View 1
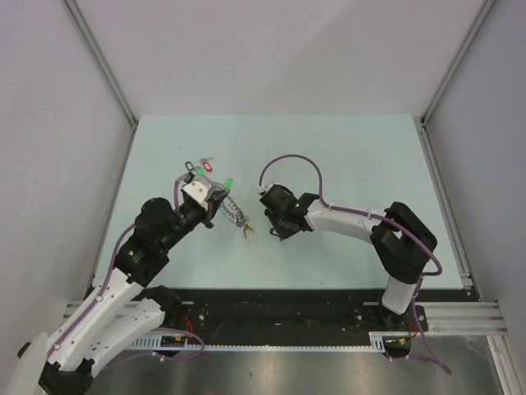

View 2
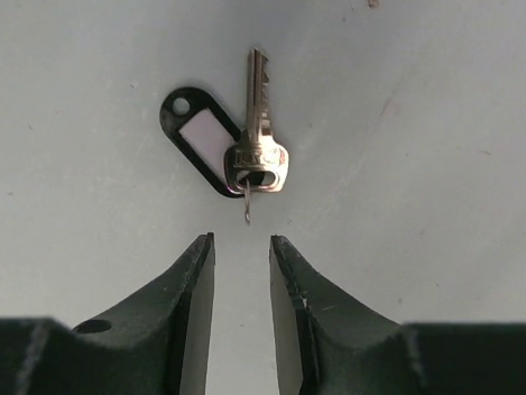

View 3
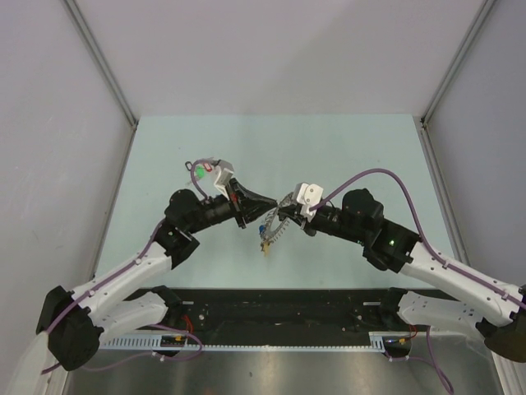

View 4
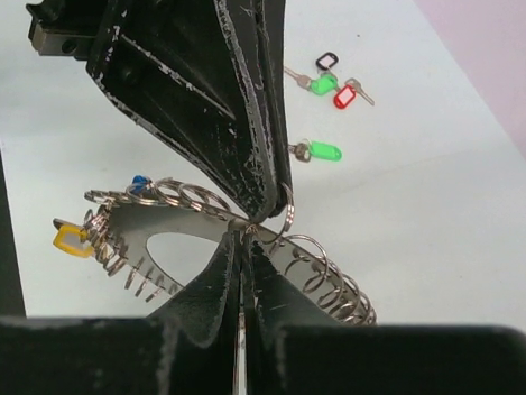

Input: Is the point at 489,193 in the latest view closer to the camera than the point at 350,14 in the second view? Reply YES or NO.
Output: NO
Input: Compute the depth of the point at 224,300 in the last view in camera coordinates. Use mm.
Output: 88 mm
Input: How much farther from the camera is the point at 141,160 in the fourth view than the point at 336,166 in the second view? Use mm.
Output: 308 mm
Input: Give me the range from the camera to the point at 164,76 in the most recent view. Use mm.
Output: 161 mm
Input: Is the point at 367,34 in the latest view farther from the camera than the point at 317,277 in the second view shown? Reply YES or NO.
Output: YES
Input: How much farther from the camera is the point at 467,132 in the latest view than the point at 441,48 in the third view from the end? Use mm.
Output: 517 mm
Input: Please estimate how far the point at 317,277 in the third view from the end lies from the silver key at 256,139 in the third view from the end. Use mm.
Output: 74 mm
